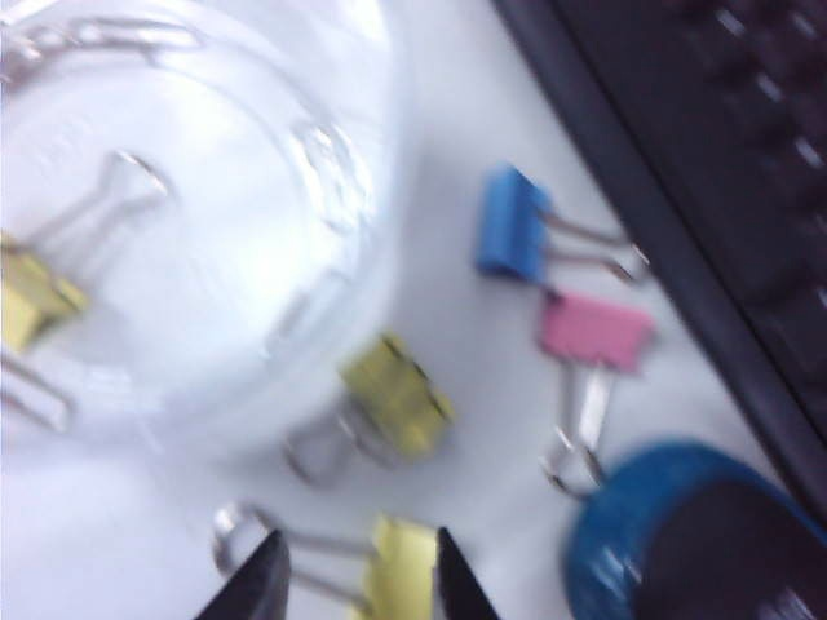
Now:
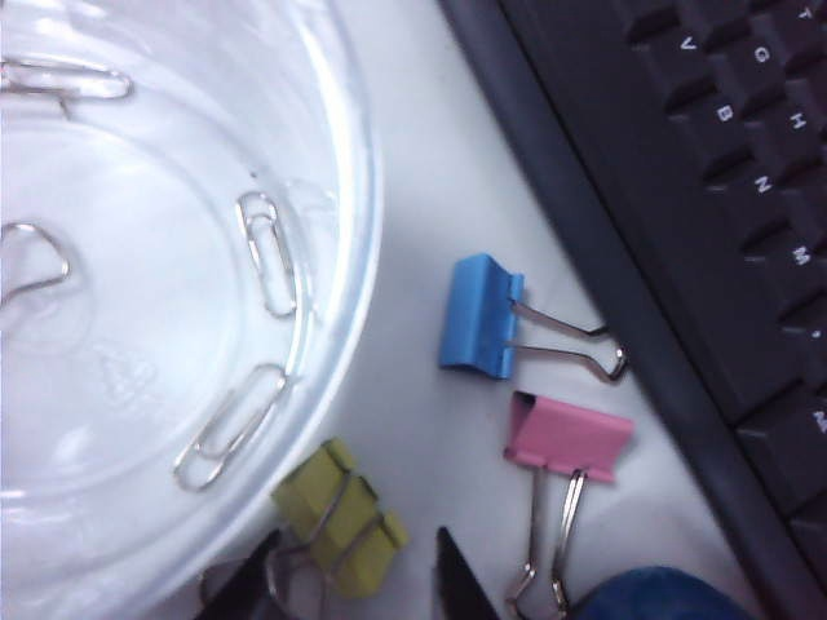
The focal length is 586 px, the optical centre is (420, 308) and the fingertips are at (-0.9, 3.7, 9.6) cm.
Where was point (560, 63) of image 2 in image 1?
out of view
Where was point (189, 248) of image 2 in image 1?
[257, 172]
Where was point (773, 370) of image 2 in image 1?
[781, 257]
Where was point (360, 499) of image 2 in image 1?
[415, 379]
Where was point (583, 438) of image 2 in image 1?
[609, 332]
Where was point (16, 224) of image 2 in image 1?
[116, 153]
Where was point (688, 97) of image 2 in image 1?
[695, 10]
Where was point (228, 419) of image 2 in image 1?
[298, 313]
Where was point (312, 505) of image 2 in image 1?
[374, 381]
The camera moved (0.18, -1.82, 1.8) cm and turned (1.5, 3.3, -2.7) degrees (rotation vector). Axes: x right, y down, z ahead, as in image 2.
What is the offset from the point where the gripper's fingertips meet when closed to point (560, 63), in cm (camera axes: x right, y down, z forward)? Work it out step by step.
Match in image 1: out of view, so can't triangulate
Estimated depth ≈ 13.6 cm
Right of the camera = (x - centre x) · depth / focal length = (560 - 420) · 13.6 / 586 = 3.2 cm
Down from the camera = (y - centre y) · depth / focal length = (63 - 308) · 13.6 / 586 = -5.7 cm
Offset = (right, down, depth) - fingertips = (3.2, -5.7, 13.6) - (-0.9, 3.7, 9.6) = (4.1, -9.4, 4.0) cm
Between the fingers? no
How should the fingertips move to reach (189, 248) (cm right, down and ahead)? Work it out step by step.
Match in image 1: (257, 172)
Lens distortion: small
With the camera's turn undone = (257, 172) rotated by (-1.5, -3.3, 2.7) degrees = (227, 177)
Shift in y = 177 - 248 = -71 px
Pixels from centre = 177 - 308 = -131 px
Depth = (focal length · move down - pixels from centre · move ahead) / shift = (586 · (-1.82) - (-131) · 1.8) / (-71) = (-1066.52 - (-235.8)) / (-71) = -830.72 / (-71) = 11.7 cm
Right of the camera = (x - centre x) · depth / focal length = (189 - 420) · 11.7 / 586 = -4.6 cm
Down from the camera = (y - centre y) · depth / focal length = (248 - 308) · 11.7 / 586 = -1.2 cm
Offset = (right, down, depth) - fingertips = (-4.6, -1.2, 11.7) - (-0.9, 3.7, 9.6) = (-3.7, -4.9, 2.1) cm
Between the fingers? no
